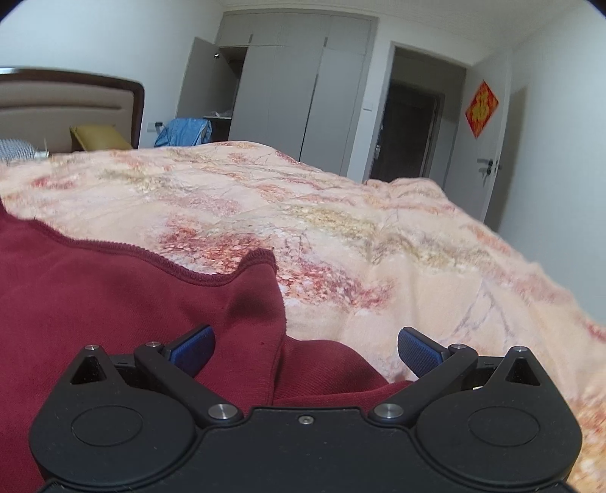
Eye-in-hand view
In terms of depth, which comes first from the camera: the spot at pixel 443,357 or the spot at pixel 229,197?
The spot at pixel 443,357.
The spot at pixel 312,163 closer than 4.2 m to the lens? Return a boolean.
True
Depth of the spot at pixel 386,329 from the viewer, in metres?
0.19 m.
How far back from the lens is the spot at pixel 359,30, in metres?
2.17 m.
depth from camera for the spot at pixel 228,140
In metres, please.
2.87 m.
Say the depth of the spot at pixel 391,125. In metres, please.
3.62 m.
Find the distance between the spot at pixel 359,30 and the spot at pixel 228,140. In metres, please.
1.89 m.
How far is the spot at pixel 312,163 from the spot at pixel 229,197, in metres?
2.43 m.
